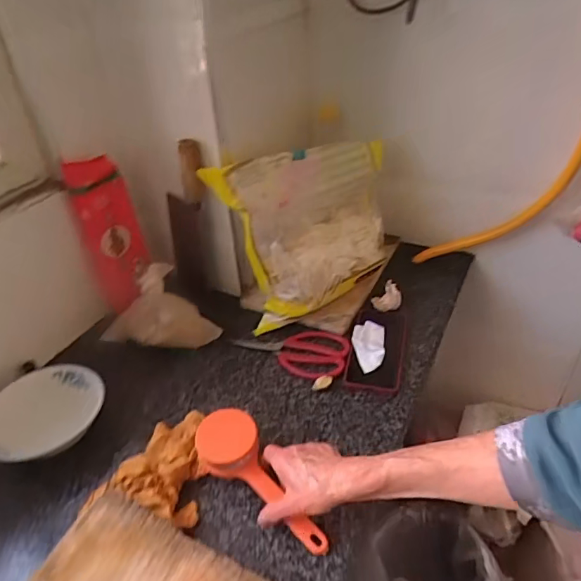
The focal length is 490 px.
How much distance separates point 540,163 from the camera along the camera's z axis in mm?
856

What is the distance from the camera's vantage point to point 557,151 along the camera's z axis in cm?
85.3

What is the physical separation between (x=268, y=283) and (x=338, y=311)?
0.421 ft

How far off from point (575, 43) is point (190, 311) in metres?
0.71

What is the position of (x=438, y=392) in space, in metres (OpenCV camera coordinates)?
(0.367, 0.252, 1.209)

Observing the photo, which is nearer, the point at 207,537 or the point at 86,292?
the point at 207,537

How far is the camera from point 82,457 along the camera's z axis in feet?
2.14

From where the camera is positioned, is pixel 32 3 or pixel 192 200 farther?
pixel 32 3

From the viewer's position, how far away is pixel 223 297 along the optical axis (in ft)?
2.95

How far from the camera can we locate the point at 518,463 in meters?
0.40

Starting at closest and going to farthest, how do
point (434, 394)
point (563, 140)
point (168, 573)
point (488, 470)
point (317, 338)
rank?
point (488, 470)
point (168, 573)
point (317, 338)
point (563, 140)
point (434, 394)

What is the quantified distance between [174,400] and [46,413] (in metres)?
0.16

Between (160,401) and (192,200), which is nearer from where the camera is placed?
(160,401)

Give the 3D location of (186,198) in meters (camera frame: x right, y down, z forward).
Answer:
(-0.164, -0.145, 0.771)

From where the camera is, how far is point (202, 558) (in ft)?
1.52

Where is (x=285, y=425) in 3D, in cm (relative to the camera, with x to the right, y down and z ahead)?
(-0.7, 17.7, 64.3)

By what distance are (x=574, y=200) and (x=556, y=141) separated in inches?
5.77

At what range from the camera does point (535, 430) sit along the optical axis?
40.0cm

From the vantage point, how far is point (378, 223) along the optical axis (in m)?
0.81

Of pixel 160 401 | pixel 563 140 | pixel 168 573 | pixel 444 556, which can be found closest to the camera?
pixel 168 573

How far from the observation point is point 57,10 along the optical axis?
80.4 centimetres

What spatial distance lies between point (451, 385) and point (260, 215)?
2.375 feet

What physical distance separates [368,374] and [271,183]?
0.32 meters
